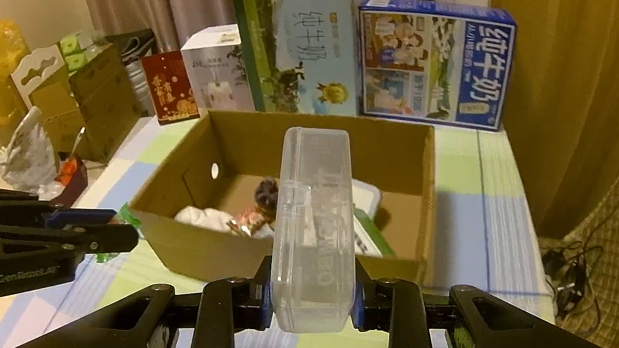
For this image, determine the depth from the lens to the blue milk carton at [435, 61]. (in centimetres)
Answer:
56.5 cm
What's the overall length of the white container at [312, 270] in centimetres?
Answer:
8.0 cm
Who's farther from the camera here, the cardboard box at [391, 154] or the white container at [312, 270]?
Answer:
The cardboard box
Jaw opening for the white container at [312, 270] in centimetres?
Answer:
2.6 cm
